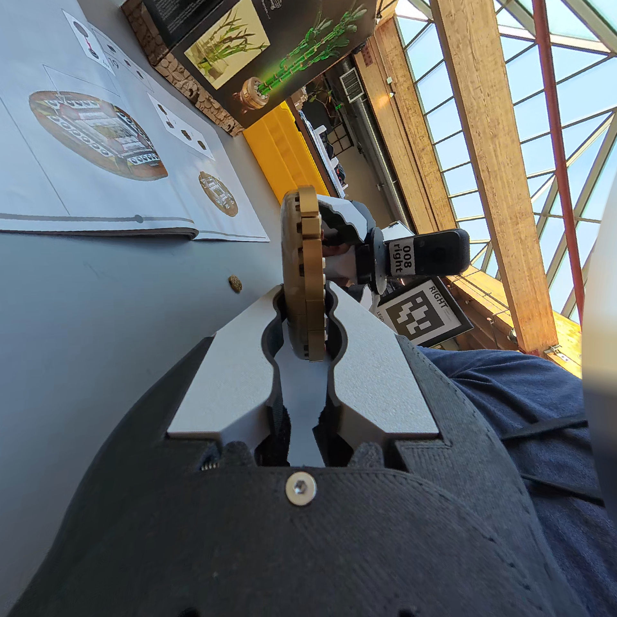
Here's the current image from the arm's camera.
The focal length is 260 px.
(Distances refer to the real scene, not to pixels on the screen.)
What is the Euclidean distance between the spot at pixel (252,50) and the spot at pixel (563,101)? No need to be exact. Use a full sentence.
Measured in 3D, the distance from the spot at pixel (252,50) to the spot at pixel (563,101) is 293 in.
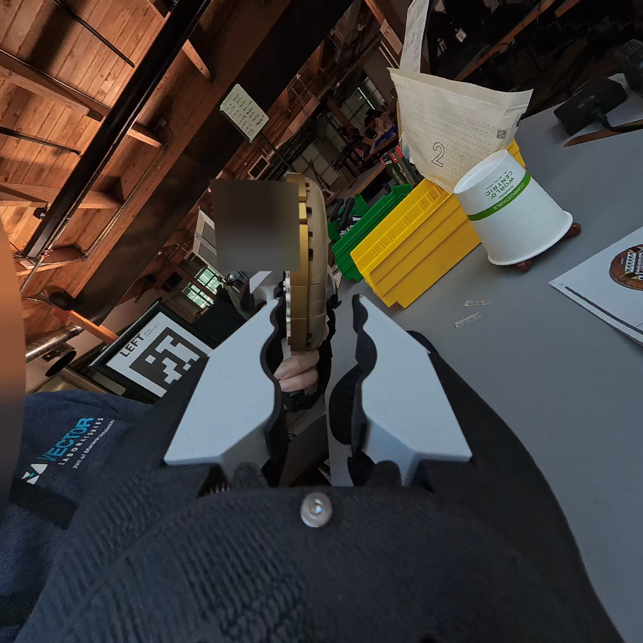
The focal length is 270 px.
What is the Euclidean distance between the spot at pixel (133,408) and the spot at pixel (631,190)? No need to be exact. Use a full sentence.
Measured in 3D, the distance from the spot at pixel (133,408) to the spot at pixel (631,190) is 26 in.
